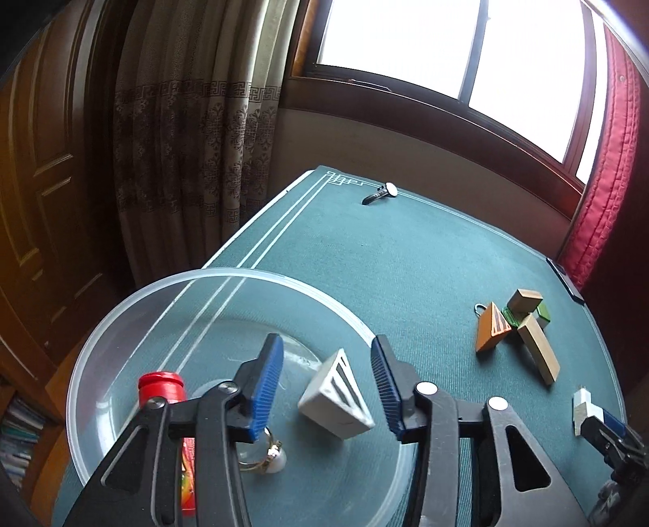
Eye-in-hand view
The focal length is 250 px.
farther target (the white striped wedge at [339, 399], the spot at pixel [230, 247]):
spot at pixel [230, 247]
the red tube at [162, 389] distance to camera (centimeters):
11.4
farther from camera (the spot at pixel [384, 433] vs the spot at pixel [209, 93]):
spot at pixel [209, 93]
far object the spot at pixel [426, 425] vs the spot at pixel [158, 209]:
spot at pixel [158, 209]
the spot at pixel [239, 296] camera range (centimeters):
21.9
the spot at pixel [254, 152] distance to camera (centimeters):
70.0
